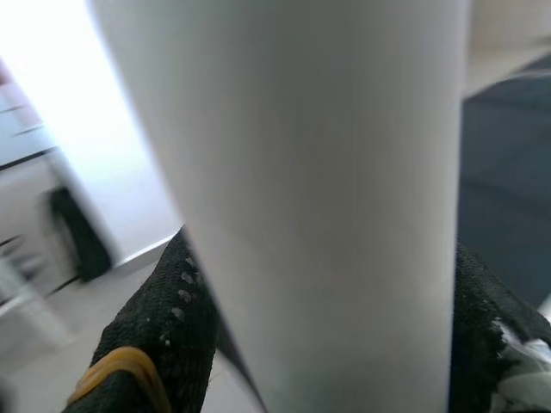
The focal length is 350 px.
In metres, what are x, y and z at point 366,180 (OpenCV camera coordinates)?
(0.013, -0.003, 0.049)

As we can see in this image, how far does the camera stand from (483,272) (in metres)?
0.065

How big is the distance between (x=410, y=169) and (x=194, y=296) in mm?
44

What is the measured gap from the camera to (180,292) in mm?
63

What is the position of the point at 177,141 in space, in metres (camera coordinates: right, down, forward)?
(-0.015, -0.009, 0.052)

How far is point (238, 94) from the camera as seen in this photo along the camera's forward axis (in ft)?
0.146

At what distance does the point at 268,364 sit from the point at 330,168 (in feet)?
0.123

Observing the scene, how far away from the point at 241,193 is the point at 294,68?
0.063ft

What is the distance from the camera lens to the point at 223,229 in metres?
0.056

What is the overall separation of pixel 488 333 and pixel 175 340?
0.176ft

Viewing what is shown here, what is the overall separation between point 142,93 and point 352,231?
0.038 m

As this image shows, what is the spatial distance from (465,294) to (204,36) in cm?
6.1

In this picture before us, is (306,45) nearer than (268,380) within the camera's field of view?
Yes

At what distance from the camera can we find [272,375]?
0.062 metres

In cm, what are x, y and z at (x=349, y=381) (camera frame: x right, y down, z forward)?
(1.2, 3.0, 5.8)

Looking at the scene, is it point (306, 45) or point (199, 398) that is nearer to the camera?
point (306, 45)

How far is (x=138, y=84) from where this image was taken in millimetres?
51

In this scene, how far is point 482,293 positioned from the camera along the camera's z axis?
2.38 inches

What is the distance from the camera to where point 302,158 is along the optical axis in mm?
47

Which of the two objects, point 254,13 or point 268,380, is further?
point 268,380

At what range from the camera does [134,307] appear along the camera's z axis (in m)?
0.061
